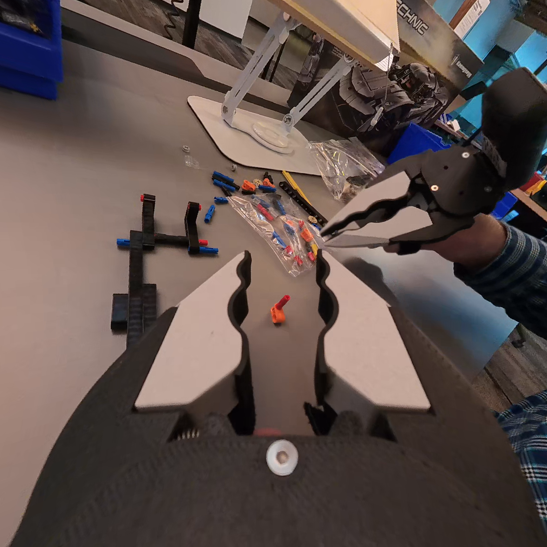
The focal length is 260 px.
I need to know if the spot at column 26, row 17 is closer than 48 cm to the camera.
Yes
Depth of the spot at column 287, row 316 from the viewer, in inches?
8.4 in
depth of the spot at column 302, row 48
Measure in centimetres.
433.4 cm
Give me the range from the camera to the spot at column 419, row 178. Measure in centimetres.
24.7 cm
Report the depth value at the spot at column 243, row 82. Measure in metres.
0.337 m
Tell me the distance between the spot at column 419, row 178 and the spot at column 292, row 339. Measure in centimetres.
19.9 cm
